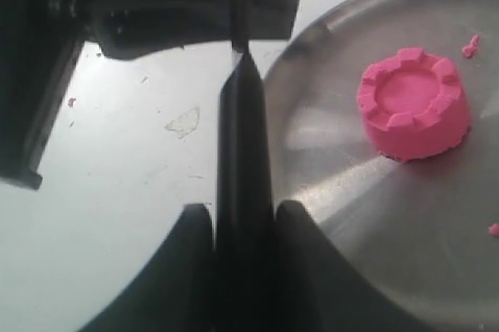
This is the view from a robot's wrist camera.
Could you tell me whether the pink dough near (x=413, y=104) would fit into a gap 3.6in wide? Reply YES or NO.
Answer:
YES
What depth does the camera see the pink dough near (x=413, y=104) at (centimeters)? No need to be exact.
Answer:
33cm
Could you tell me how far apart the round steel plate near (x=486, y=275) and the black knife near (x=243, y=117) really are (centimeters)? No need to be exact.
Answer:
23cm
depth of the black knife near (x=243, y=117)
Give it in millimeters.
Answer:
119mm
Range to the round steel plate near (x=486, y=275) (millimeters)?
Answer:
283mm
